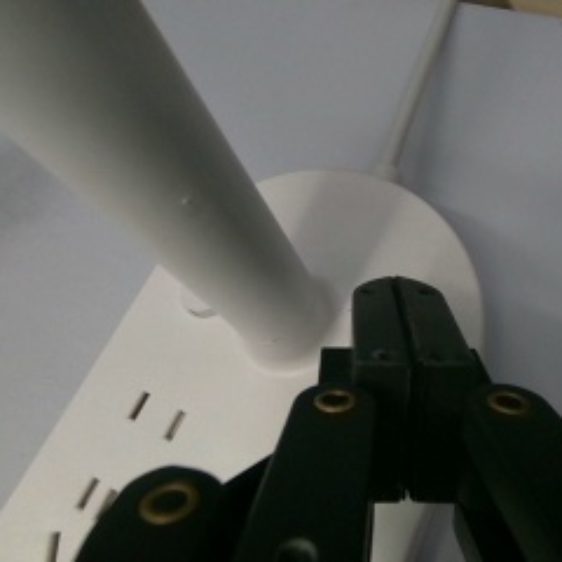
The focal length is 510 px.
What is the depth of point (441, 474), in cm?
7.5
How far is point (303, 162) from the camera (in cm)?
19.9
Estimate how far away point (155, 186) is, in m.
0.07
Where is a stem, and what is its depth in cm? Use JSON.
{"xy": [148, 165], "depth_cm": 6.5}
